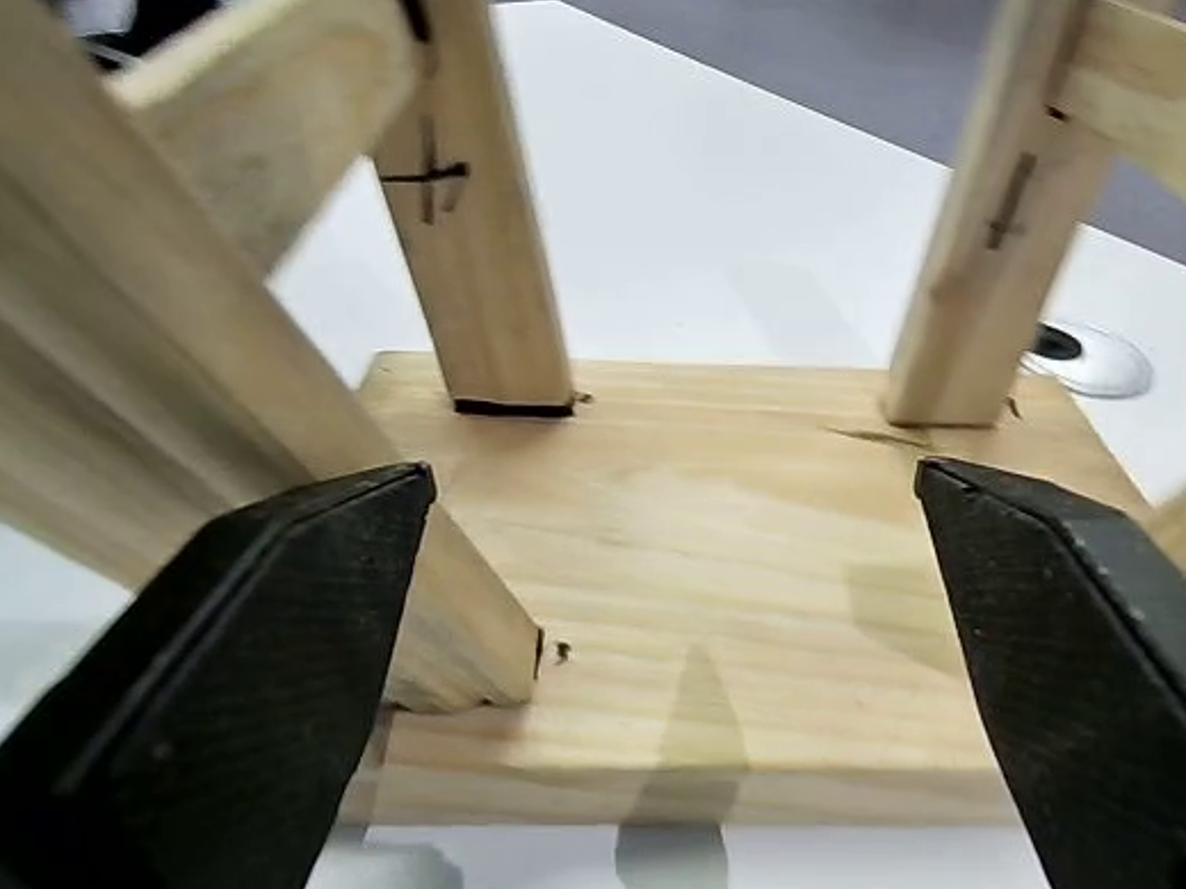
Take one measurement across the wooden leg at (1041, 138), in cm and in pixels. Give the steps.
Real size: about 3.5 cm
Opposite edges: (973, 115), (1109, 161)
Size in the image = sqrt((1109 - 973)^2 + (161 - 115)^2) = 144 px
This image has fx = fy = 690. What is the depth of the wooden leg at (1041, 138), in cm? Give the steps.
Distance from the camera = focal length * real size / size in the image = 690 * 3.5 / 144 = 16.8 cm
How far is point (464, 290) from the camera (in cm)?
19.4
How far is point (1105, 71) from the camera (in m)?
0.149
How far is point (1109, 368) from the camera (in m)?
0.294
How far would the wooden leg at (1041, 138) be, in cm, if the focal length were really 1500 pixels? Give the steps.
Distance from the camera = focal length * real size / size in the image = 1500 * 3.5 / 144 = 36.5 cm
